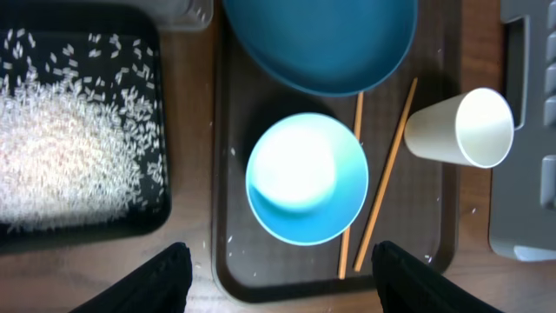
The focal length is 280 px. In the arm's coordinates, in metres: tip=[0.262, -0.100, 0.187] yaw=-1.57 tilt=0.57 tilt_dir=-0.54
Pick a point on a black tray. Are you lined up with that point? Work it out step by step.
Black tray: at (61, 23)
Where the gripper would land: (218, 195)
Offset right in the image ≈ -0.131 m
Offset up in the image ≈ 0.146 m
Image right, in the arm's axes = (cos(yaw), sin(yaw)) = (cos(-1.57), sin(-1.57)) = (0.001, -1.000)
Image up, in the arm's axes = (-sin(yaw), cos(yaw)) = (1.000, 0.001)
Move = offset right × image right + offset up × image up = -0.131 × (0.001, -1.000) + 0.146 × (1.000, 0.001) = (0.146, 0.131) m
Target = tip + move = (0.262, -0.100) + (0.146, 0.131) = (0.408, 0.031) m
Length of the move = √(0.146² + 0.131²) = 0.196 m
Lined up (within 0.02 m)? 0.196 ≥ 0.02, so no
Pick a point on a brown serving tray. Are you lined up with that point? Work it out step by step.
Brown serving tray: at (267, 269)
Where the gripper would land: (218, 195)
Offset right in the image ≈ 0.051 m
Offset up in the image ≈ -0.079 m
Image right, in the arm's axes = (cos(yaw), sin(yaw)) = (cos(-1.57), sin(-1.57)) = (0.001, -1.000)
Image up, in the arm's axes = (-sin(yaw), cos(yaw)) = (1.000, 0.001)
Move = offset right × image right + offset up × image up = 0.051 × (0.001, -1.000) + (-0.079) × (1.000, 0.001) = (-0.079, -0.051) m
Target = tip + move = (0.262, -0.100) + (-0.079, -0.051) = (0.183, -0.151) m
Length of the move = √((-0.079)² + (-0.051)²) = 0.094 m
Lined up (within 0.02 m)? 0.094 ≥ 0.02, so no
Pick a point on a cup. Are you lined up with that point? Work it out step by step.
Cup: at (450, 124)
Where the gripper would land: (218, 195)
Offset right in the image ≈ 0.203 m
Offset up in the image ≈ 0.069 m
Image right, in the arm's axes = (cos(yaw), sin(yaw)) = (cos(-1.57), sin(-1.57)) = (0.001, -1.000)
Image up, in the arm's axes = (-sin(yaw), cos(yaw)) = (1.000, 0.001)
Move = offset right × image right + offset up × image up = 0.203 × (0.001, -1.000) + 0.069 × (1.000, 0.001) = (0.069, -0.203) m
Target = tip + move = (0.262, -0.100) + (0.069, -0.203) = (0.331, -0.303) m
Length of the move = √(0.069² + (-0.203)²) = 0.214 m
Lined up (within 0.02 m)? 0.214 ≥ 0.02, so no
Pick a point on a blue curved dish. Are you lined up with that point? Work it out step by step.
Blue curved dish: at (331, 44)
Where the gripper would land: (218, 195)
Offset right in the image ≈ 0.118 m
Offset up in the image ≈ 0.163 m
Image right, in the arm's axes = (cos(yaw), sin(yaw)) = (cos(-1.57), sin(-1.57)) = (0.001, -1.000)
Image up, in the arm's axes = (-sin(yaw), cos(yaw)) = (1.000, 0.001)
Move = offset right × image right + offset up × image up = 0.118 × (0.001, -1.000) + 0.163 × (1.000, 0.001) = (0.163, -0.118) m
Target = tip + move = (0.262, -0.100) + (0.163, -0.118) = (0.425, -0.218) m
Length of the move = √(0.163² + (-0.118)²) = 0.201 m
Lined up (within 0.02 m)? 0.201 ≥ 0.02, so no
